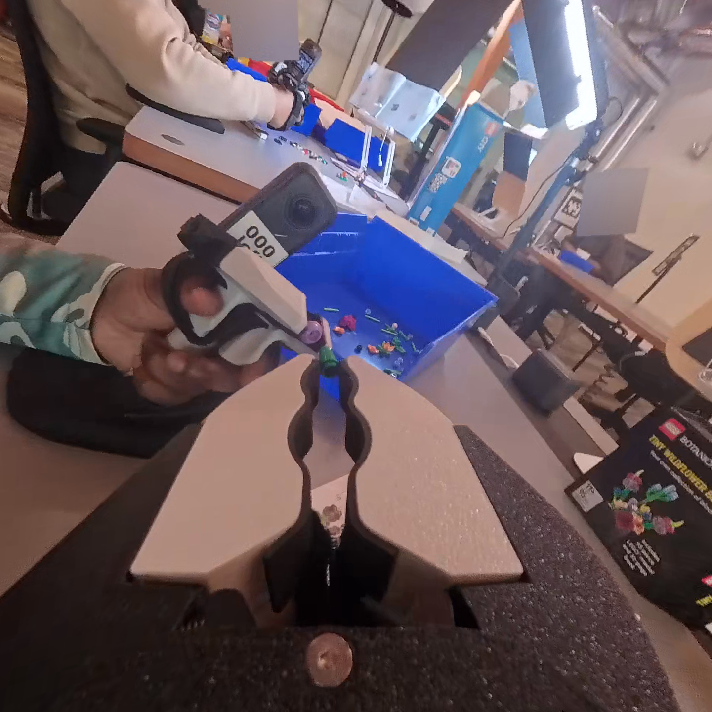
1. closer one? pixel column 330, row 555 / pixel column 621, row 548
pixel column 330, row 555
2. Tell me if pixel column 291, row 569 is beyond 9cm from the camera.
nope
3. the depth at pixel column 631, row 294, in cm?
437cm
